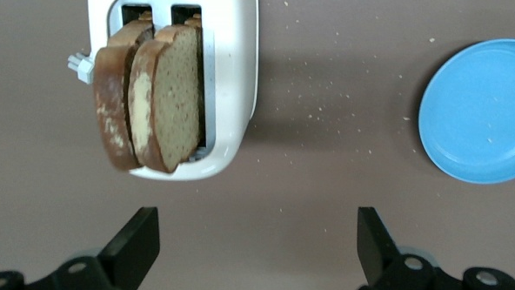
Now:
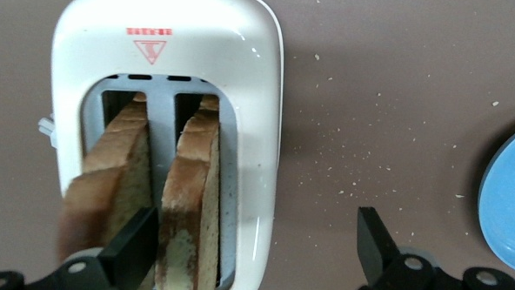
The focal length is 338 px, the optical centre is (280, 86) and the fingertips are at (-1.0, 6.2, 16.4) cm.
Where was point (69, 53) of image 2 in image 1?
out of view
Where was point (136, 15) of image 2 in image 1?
out of view
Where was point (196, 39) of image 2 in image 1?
out of view
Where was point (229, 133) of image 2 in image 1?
[208, 32]
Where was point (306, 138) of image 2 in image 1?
[280, 70]
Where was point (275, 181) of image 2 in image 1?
[244, 71]
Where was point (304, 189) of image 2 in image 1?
[280, 114]
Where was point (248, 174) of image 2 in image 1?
[221, 61]
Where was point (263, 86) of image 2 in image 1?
out of view
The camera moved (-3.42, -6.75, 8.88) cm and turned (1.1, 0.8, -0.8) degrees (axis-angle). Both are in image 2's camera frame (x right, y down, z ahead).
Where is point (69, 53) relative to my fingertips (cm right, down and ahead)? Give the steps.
In image 1: out of view, so can't triangulate
Depth ≈ 17.9 cm
Right of the camera = (x − centre x) × depth ÷ focal length = (69 − 280) × 17.9 ÷ 338 = -11.2 cm
Down from the camera = (y − centre y) × depth ÷ focal length = (53 − 86) × 17.9 ÷ 338 = -1.7 cm
From the fingertips = (right, down, depth) − fingertips = (-11.2, -1.7, 17.9) − (-1.0, 6.2, 16.4) = (-10.2, -7.9, 1.5) cm
If I closed now, would that point be between the fingertips? no
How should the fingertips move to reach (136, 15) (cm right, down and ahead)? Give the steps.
In image 1: out of view, so can't triangulate
Depth ≈ 17.6 cm
Right of the camera = (x − centre x) × depth ÷ focal length = (136 − 280) × 17.6 ÷ 338 = -7.5 cm
Down from the camera = (y − centre y) × depth ÷ focal length = (15 − 86) × 17.6 ÷ 338 = -3.7 cm
From the fingertips = (right, down, depth) − fingertips = (-7.5, -3.7, 17.6) − (-1.0, 6.2, 16.4) = (-6.5, -9.9, 1.2) cm
If I closed now, would that point be between the fingertips? no
